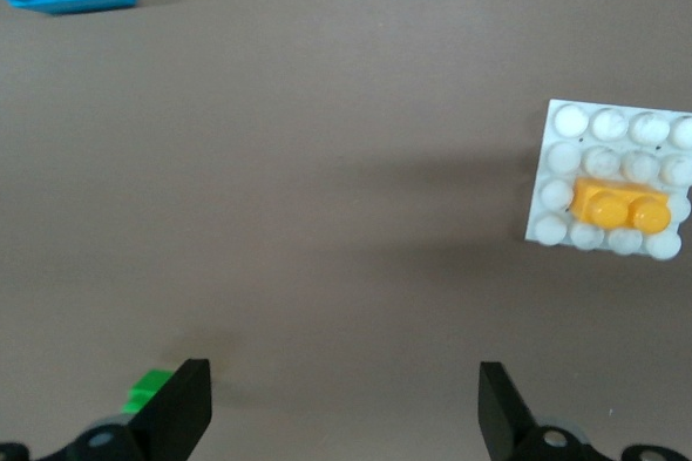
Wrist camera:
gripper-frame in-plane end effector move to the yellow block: Right: 19 cm, up: 4 cm.
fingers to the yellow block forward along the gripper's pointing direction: 18 cm.
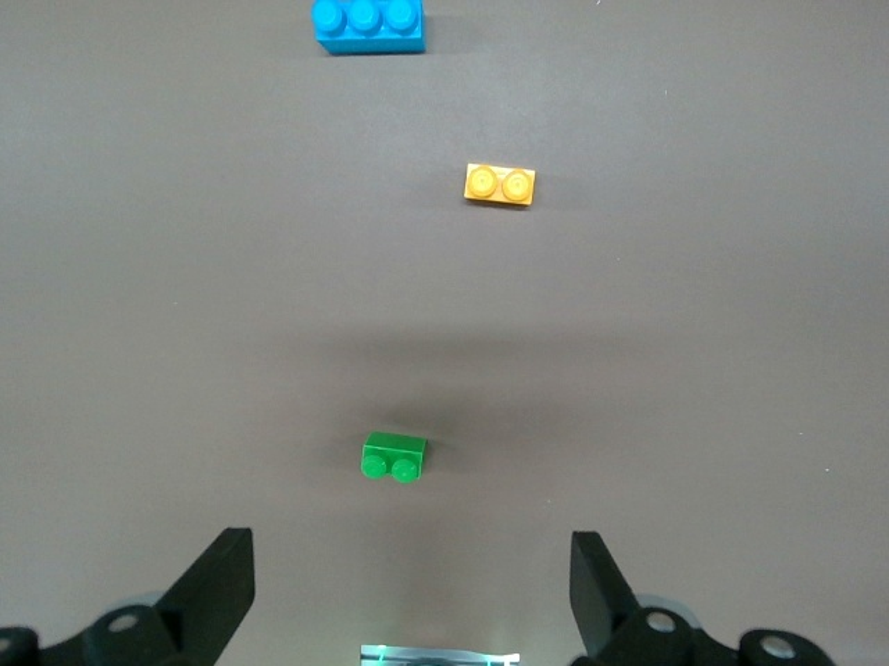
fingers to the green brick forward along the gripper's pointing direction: 39 cm.
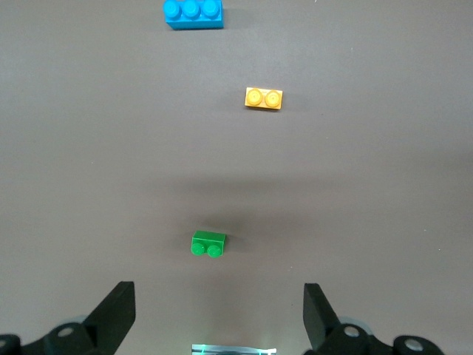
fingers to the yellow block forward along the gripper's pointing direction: 35 cm.
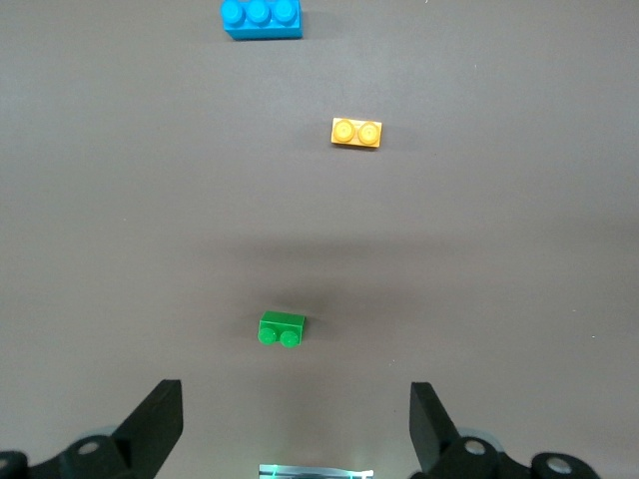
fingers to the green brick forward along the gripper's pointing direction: 39 cm.
